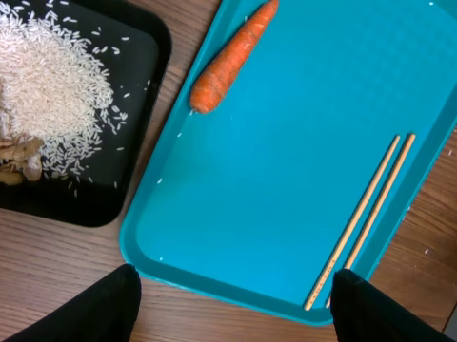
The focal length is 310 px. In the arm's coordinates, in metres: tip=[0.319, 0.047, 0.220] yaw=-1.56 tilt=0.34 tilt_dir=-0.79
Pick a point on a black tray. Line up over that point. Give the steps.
Black tray: at (112, 180)
Going straight down, the gripper lands at: (179, 157)
Offset right in the image ~ -0.065 m
Offset up in the image ~ -0.021 m
Image right, in the arm's axes = (cos(yaw), sin(yaw)) = (cos(-1.56), sin(-1.56)) = (0.011, -1.000)
Image up, in the arm's axes = (-sin(yaw), cos(yaw)) = (1.000, 0.011)
Move = offset right * image right + offset up * image up = -0.065 * (0.011, -1.000) + (-0.021) * (1.000, 0.011) = (-0.022, 0.065) m
Target = tip + move = (0.319, 0.047) + (-0.022, 0.065) = (0.297, 0.112) m
Distance to move = sqrt((-0.022)**2 + 0.065**2) = 0.069 m
Already lined up (within 0.02 m)? 0.069 >= 0.02, so no
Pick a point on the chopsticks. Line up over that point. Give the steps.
Chopsticks: at (369, 224)
Going straight down, the gripper lands at: (179, 157)
Offset right in the image ~ 0.230 m
Offset up in the image ~ -0.092 m
Image right, in the arm's axes = (cos(yaw), sin(yaw)) = (cos(-1.56), sin(-1.56)) = (0.011, -1.000)
Image up, in the arm's axes = (-sin(yaw), cos(yaw)) = (1.000, 0.011)
Move = offset right * image right + offset up * image up = 0.230 * (0.011, -1.000) + (-0.092) * (1.000, 0.011) = (-0.089, -0.231) m
Target = tip + move = (0.319, 0.047) + (-0.089, -0.231) = (0.230, -0.184) m
Distance to move = sqrt((-0.089)**2 + (-0.231)**2) = 0.248 m
Already lined up (within 0.02 m)? 0.248 >= 0.02, so no
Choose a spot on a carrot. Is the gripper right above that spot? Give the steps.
Carrot: at (231, 57)
Going straight down, the gripper lands at: (179, 157)
Offset right in the image ~ 0.047 m
Offset up in the image ~ 0.094 m
Image right, in the arm's axes = (cos(yaw), sin(yaw)) = (cos(-1.56), sin(-1.56)) = (0.011, -1.000)
Image up, in the arm's axes = (-sin(yaw), cos(yaw)) = (1.000, 0.011)
Move = offset right * image right + offset up * image up = 0.047 * (0.011, -1.000) + 0.094 * (1.000, 0.011) = (0.095, -0.046) m
Target = tip + move = (0.319, 0.047) + (0.095, -0.046) = (0.414, 0.001) m
Distance to move = sqrt(0.095**2 + (-0.046)**2) = 0.106 m
Lined up (within 0.02 m)? 0.106 >= 0.02, so no
